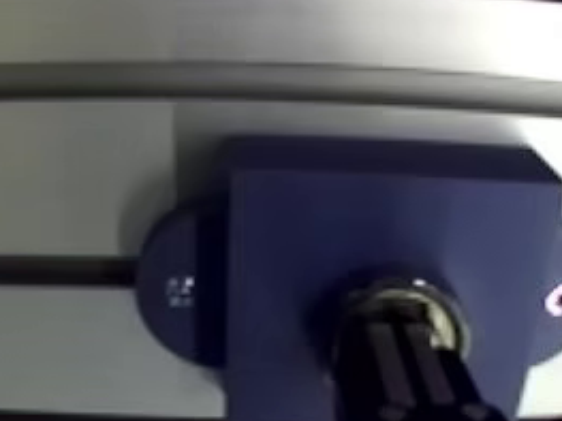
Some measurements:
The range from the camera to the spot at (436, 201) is 18 centimeters.
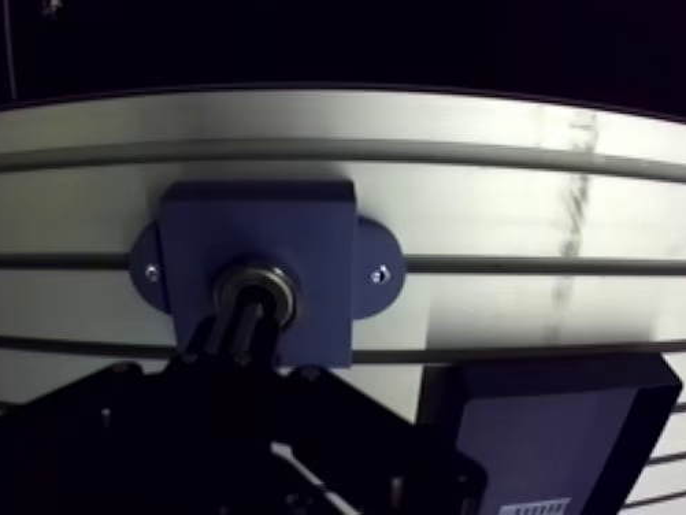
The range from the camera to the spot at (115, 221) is 22 centimeters.
